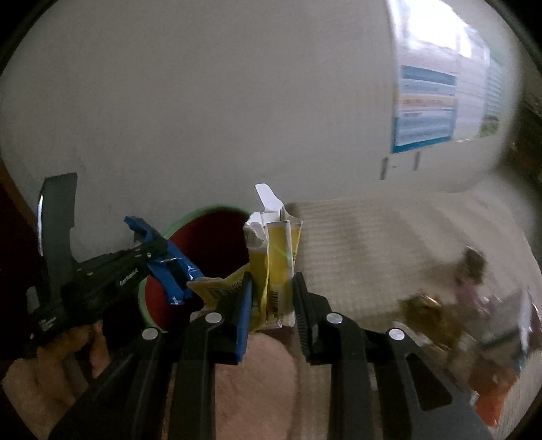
From the viewpoint of this photo, the spot at (x=399, y=337) is 6 cm away.
From the viewpoint of this photo, the spot at (x=348, y=175) is 55 cm away.
From the viewpoint of this photo, the spot at (x=326, y=55) is 30 cm away.
From the viewpoint of this photo, the spot at (x=211, y=281) is 14 cm away.
